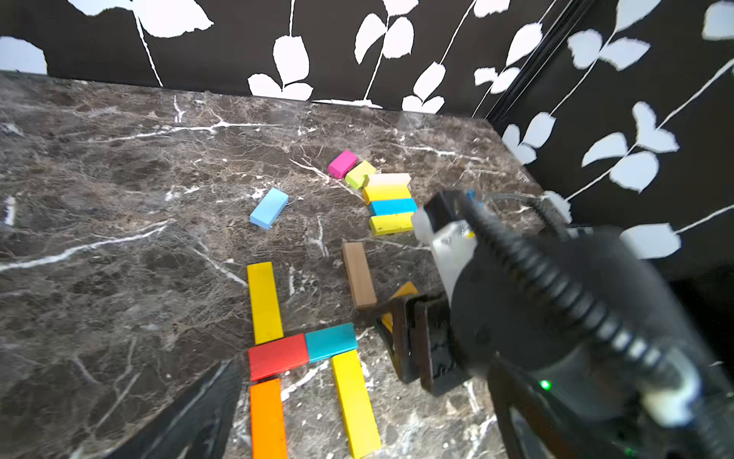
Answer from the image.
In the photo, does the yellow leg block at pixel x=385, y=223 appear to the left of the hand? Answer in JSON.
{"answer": false}
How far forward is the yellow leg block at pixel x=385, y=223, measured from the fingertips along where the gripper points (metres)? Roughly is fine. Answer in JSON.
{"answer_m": 0.32}
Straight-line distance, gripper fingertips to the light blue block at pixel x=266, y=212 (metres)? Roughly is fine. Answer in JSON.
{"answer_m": 0.31}
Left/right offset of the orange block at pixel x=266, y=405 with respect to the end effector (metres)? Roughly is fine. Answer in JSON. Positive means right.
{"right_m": -0.09}
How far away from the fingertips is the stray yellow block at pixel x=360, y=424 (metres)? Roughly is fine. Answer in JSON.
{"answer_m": 0.23}
